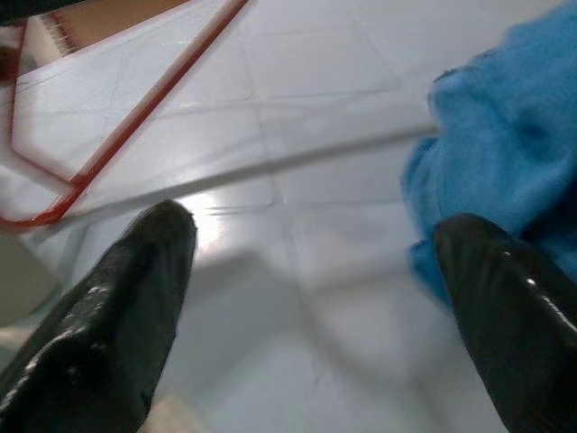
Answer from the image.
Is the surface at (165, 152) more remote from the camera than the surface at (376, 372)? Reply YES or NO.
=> YES
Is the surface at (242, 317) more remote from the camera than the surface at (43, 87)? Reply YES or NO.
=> NO
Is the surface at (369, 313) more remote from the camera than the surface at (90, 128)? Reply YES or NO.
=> NO
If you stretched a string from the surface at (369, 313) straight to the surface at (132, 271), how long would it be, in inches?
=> 4.0
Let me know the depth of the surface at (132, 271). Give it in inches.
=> 2.6
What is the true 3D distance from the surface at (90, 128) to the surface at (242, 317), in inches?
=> 6.8
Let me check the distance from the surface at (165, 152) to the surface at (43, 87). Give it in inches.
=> 5.6
